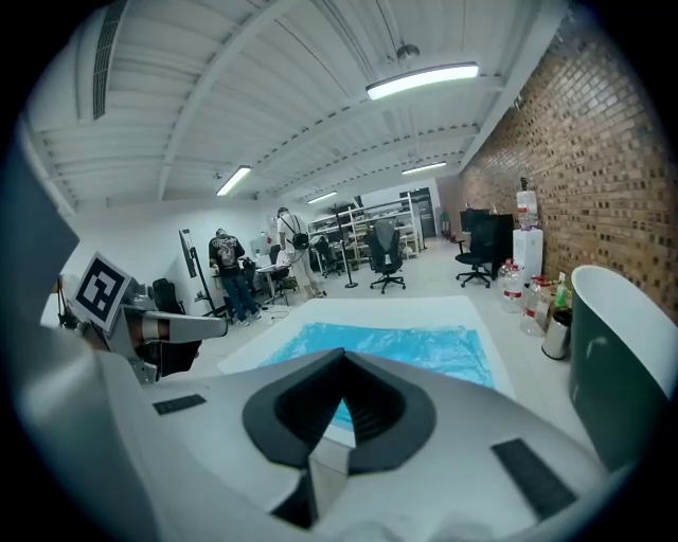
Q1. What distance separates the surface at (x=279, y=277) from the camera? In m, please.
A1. The depth of the surface at (x=279, y=277) is 3.48 metres.

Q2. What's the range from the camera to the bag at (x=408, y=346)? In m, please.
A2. The range from the camera to the bag at (x=408, y=346) is 0.39 metres.

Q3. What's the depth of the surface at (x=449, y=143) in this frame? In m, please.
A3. In camera coordinates, the surface at (x=449, y=143) has a depth of 2.60 metres.

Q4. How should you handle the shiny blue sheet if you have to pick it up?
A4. Pinch it gently by an edge and lift slowly so the thin material doesn't tear or snag.

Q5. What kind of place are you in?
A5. An indoor workshop or office space

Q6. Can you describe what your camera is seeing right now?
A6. I see a wide fisheye view of a white-ceilinged room with a gripper in front, a blue sheet on a white surface, office chairs, two people standing at the back left, and large bottles along a brick wall.

